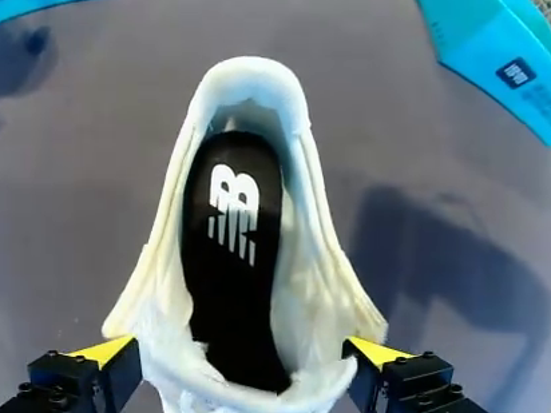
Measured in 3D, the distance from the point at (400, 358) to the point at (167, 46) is 286 millimeters.
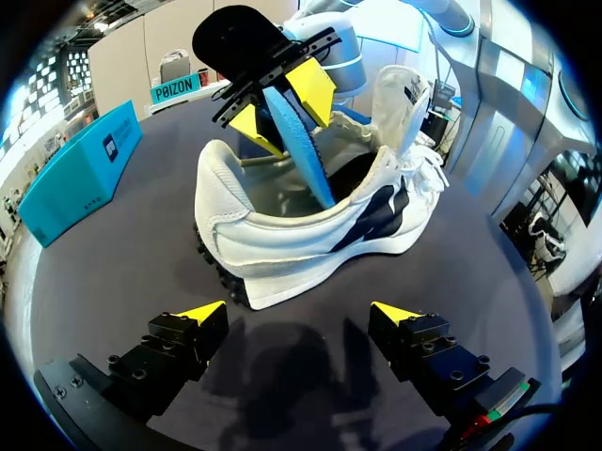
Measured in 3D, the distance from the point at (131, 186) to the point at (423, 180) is 452 millimeters.
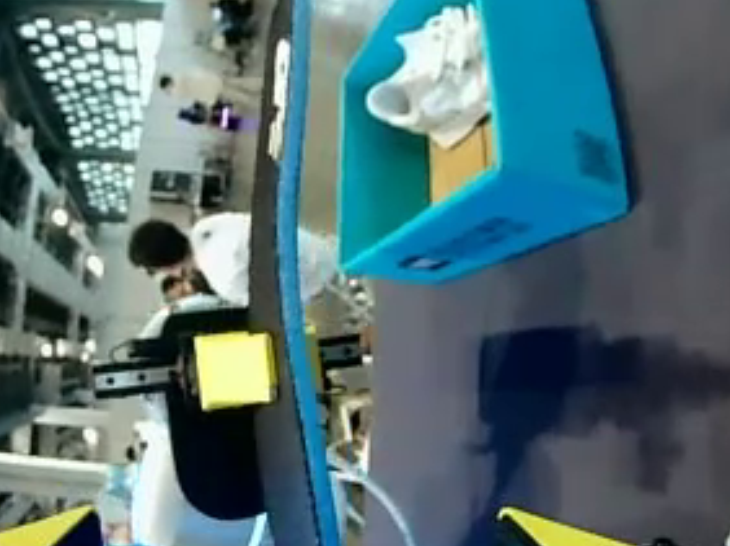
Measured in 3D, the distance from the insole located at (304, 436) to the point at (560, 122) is 365 millimeters.
